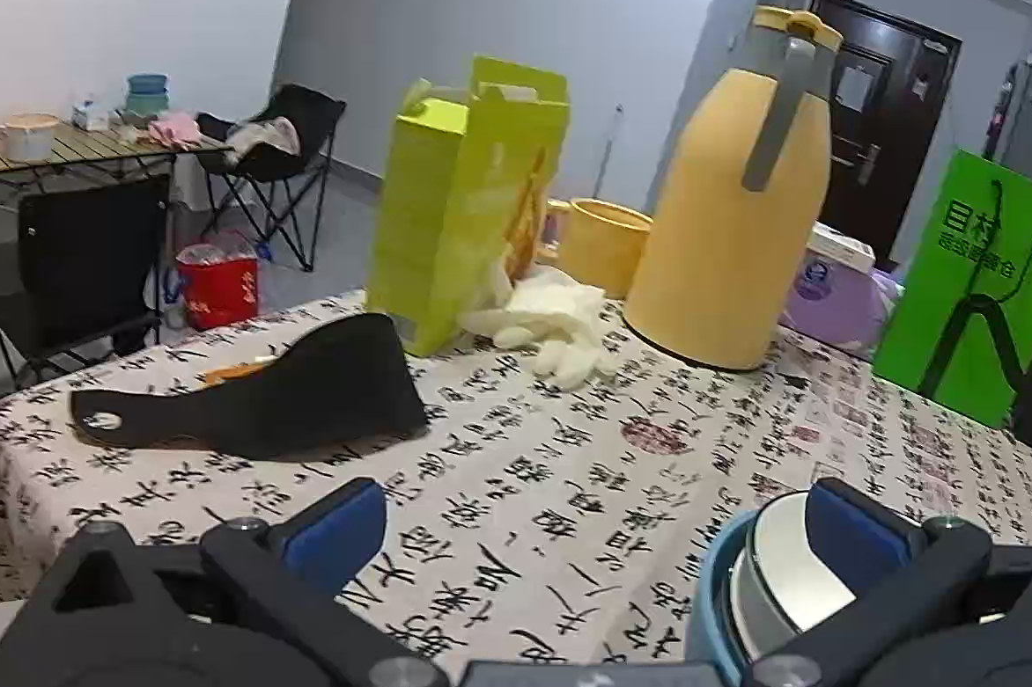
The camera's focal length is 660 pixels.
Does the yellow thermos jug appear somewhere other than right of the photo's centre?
no

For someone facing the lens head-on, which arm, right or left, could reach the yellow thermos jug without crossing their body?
left

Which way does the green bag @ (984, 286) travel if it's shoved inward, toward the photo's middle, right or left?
left

